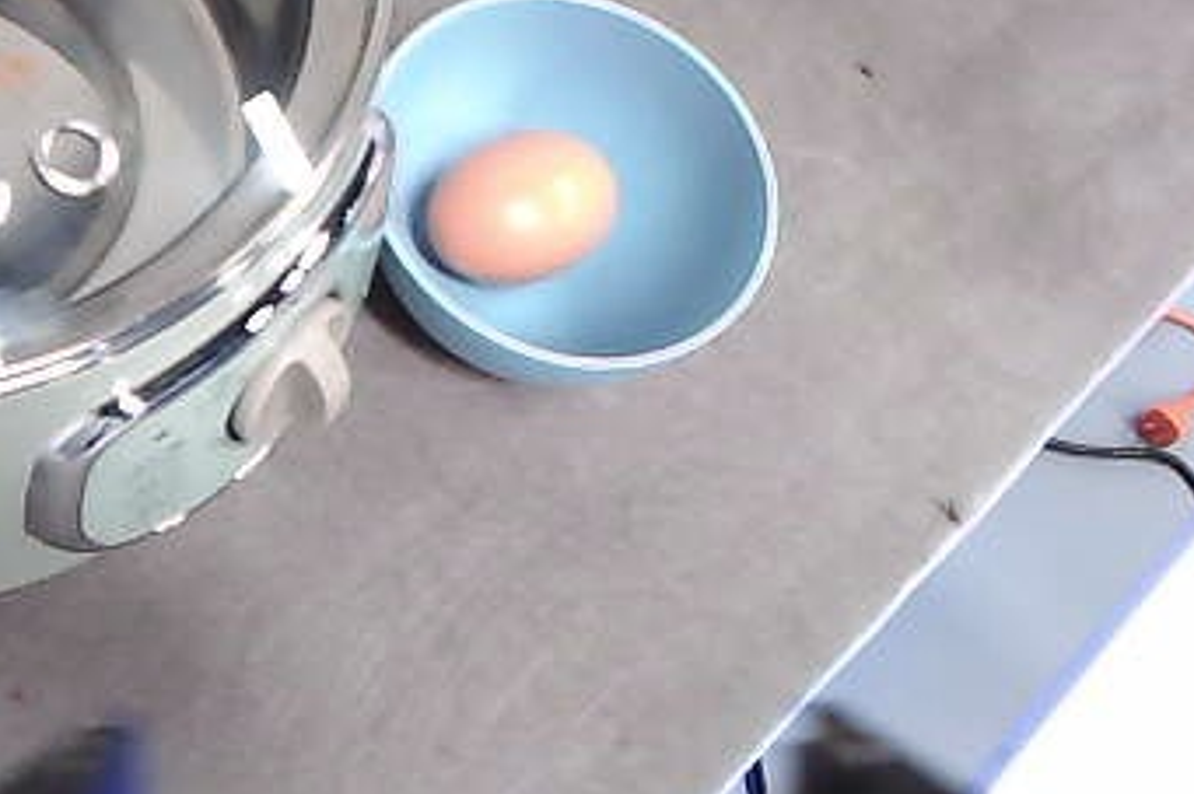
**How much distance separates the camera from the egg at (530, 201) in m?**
0.449 m

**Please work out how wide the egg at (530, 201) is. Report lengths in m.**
0.056 m

